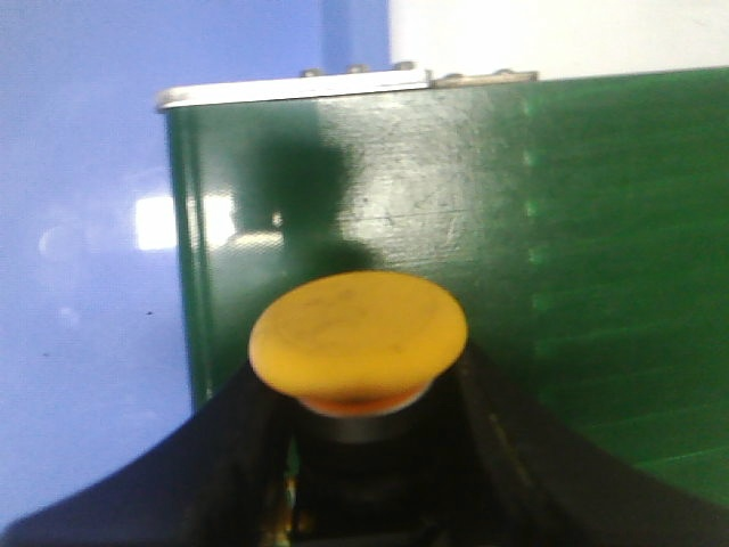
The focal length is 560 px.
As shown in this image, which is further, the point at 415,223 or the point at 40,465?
the point at 40,465

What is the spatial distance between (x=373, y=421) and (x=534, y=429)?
2.8cm

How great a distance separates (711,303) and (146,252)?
20.5 cm

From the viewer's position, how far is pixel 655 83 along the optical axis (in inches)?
6.75

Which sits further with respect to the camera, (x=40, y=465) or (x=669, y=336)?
(x=40, y=465)

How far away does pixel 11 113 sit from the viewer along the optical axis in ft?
0.722

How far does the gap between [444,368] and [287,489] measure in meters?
0.041

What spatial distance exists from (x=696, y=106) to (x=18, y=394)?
0.269 m

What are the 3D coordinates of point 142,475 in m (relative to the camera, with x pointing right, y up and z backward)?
(-0.028, -0.029, -0.072)

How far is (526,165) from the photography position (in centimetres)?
17.1

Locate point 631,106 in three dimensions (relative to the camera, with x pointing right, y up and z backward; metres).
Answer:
(0.081, 0.043, -0.171)

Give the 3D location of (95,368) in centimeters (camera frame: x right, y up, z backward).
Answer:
(-11.0, -4.9, -23.0)

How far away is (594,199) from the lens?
0.567 ft

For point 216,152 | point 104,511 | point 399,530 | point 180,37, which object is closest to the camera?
point 104,511

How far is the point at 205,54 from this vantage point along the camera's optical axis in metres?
0.223

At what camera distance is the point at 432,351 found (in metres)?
0.100

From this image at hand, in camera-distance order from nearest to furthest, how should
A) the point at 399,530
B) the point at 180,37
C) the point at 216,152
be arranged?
1. the point at 399,530
2. the point at 216,152
3. the point at 180,37

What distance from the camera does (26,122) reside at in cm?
22.1

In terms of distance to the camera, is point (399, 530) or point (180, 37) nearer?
point (399, 530)

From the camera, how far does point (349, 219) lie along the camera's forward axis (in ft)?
0.551

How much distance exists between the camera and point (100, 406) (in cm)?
23.1

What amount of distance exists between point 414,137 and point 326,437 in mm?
98

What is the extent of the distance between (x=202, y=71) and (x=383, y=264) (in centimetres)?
11.6
